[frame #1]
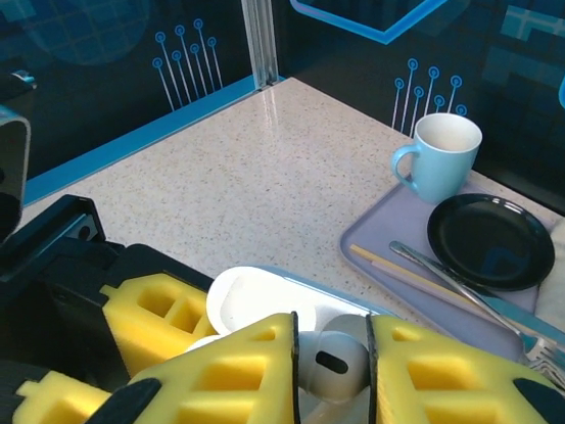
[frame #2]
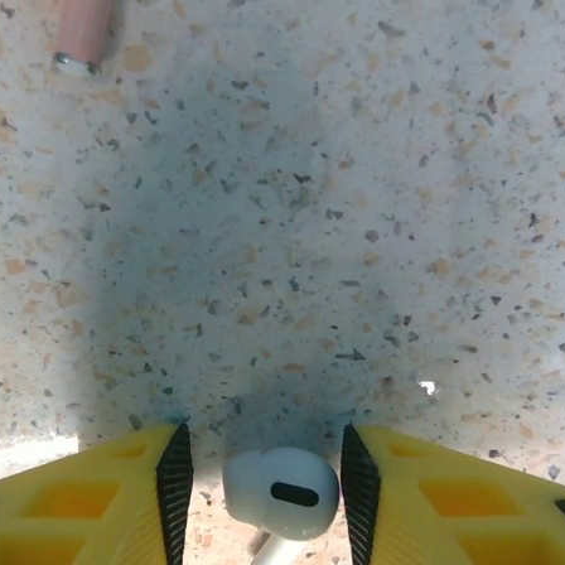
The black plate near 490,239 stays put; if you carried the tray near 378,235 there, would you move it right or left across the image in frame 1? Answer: Right.
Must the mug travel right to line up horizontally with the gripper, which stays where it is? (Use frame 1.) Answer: No.
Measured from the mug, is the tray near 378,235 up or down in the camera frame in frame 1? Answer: Down.
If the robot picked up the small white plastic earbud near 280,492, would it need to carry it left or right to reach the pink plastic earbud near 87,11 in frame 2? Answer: Left.
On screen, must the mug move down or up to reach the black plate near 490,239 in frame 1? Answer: Down.
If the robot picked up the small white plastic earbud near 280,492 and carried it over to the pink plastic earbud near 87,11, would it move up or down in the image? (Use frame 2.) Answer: Up.
